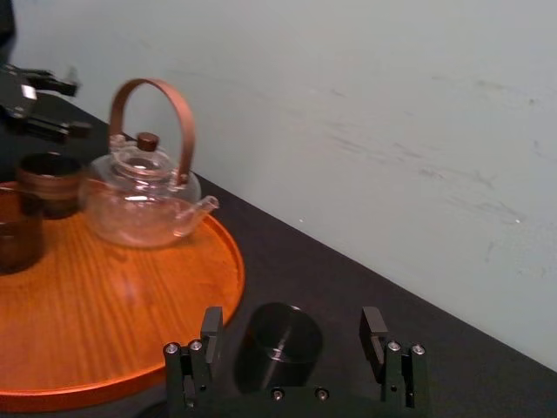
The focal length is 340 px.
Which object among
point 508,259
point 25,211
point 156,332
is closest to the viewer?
point 156,332

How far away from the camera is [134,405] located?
256mm

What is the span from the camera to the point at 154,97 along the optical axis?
26.72 inches

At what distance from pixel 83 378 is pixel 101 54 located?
696 millimetres

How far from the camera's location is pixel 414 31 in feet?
1.420

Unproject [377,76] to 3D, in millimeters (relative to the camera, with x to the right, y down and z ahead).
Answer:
(133, -190, 469)

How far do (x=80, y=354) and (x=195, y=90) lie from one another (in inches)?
19.30

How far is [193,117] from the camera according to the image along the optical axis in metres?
0.642

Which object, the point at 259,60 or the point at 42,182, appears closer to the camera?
the point at 42,182

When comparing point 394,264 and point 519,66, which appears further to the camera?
point 394,264

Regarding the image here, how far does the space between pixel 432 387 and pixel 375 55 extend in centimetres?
41.3

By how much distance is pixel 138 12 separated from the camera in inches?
25.35

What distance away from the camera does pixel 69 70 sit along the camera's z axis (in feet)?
2.580

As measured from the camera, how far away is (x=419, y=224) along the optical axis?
0.493m

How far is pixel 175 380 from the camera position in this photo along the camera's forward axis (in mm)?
141

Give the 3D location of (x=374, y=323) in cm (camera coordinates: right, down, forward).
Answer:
(4.5, 5.3, 16.5)

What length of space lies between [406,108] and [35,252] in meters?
0.468

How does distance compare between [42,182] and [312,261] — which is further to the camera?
[312,261]

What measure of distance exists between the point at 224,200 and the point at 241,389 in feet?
1.170

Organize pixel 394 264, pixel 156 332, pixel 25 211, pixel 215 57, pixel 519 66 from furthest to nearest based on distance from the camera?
pixel 215 57 > pixel 394 264 > pixel 519 66 > pixel 25 211 > pixel 156 332

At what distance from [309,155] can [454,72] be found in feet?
0.746

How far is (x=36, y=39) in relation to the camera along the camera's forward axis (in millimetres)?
814

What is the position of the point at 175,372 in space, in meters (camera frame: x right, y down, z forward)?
(-0.044, 0.066, 0.143)
